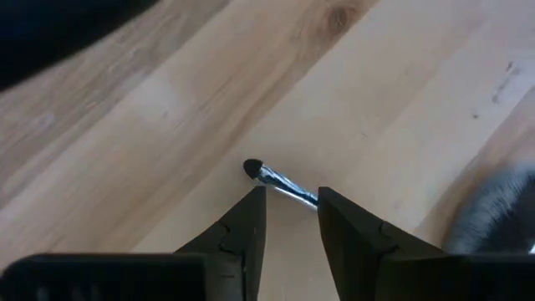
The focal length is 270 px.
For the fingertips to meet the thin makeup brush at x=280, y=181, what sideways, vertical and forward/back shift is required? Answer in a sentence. The move that takes the tool tip to the thin makeup brush at x=280, y=181, in its own frame, is 5 mm to the left, 3 mm up and 10 mm forward.
